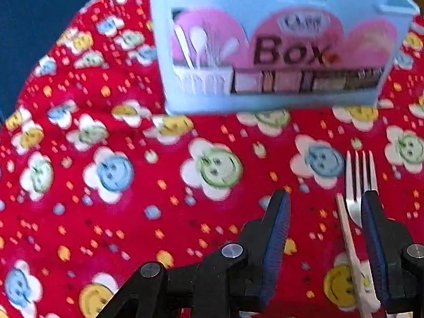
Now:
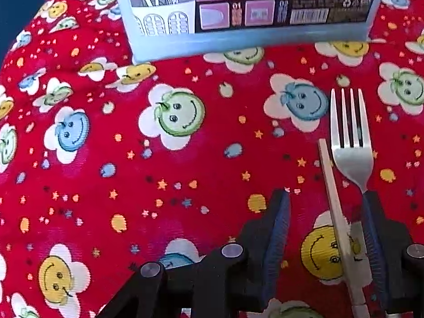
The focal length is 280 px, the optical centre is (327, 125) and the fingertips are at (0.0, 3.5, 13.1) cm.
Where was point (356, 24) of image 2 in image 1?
[368, 90]
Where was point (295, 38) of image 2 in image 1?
[316, 102]
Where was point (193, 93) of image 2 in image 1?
[231, 151]
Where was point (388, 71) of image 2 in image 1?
[393, 134]
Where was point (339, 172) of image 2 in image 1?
[353, 222]
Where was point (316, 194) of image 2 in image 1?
[336, 239]
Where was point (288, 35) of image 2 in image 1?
[310, 99]
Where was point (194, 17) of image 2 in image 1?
[230, 81]
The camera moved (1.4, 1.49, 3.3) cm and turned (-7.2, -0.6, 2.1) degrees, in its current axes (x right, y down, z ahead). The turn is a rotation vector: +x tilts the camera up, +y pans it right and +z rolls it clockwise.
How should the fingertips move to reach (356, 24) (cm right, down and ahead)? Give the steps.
In image 1: (368, 90)
Lens distortion: too large to triangulate
Depth by eye ≈ 19.8 cm
Right of the camera ≈ 2.2 cm
Down from the camera ≈ -7.5 cm
From the fingertips = (right, down, depth) - fingertips = (2.2, -7.5, 19.8) - (0.0, 3.5, 13.1) = (2.2, -11.0, 6.7) cm
Is that point where the fingertips would close? no
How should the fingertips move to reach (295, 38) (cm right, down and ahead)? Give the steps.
In image 1: (316, 102)
Lens distortion: too large to triangulate
Depth by eye ≈ 18.5 cm
Right of the camera ≈ -2.2 cm
Down from the camera ≈ -6.0 cm
From the fingertips = (right, down, depth) - fingertips = (-2.2, -6.0, 18.5) - (0.0, 3.5, 13.1) = (-2.2, -9.5, 5.4) cm
Is that point where the fingertips would close? no
